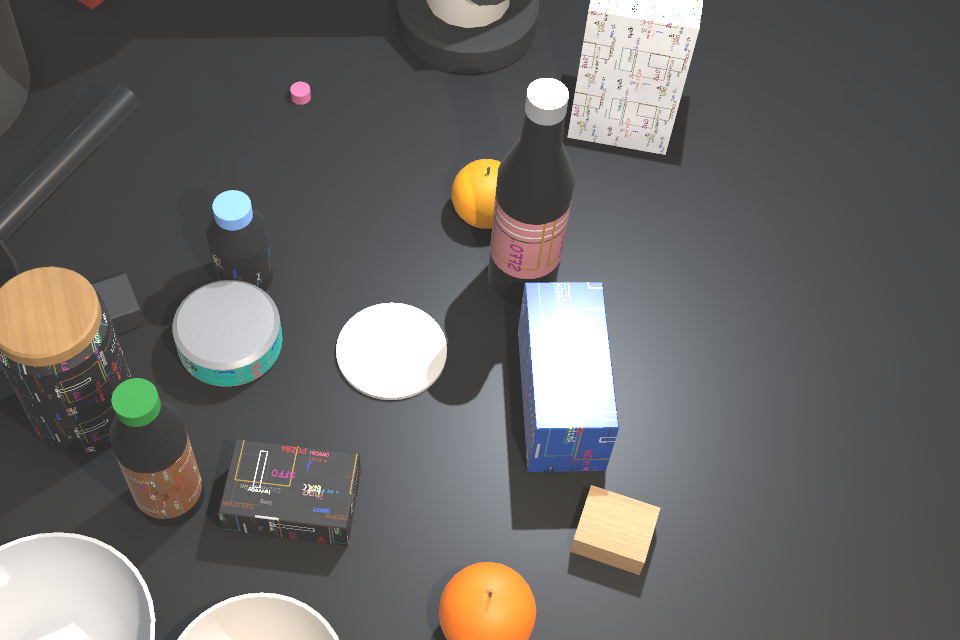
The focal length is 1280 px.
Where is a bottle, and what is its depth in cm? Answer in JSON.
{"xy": [155, 454], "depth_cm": 87.5}
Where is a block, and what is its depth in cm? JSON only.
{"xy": [615, 530], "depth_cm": 95.9}
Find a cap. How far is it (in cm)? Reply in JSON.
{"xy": [300, 93], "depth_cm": 118.9}
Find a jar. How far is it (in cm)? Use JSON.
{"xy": [61, 356], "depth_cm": 88.1}
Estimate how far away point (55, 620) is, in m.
0.92
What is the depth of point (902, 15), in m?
1.30
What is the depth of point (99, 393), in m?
0.94
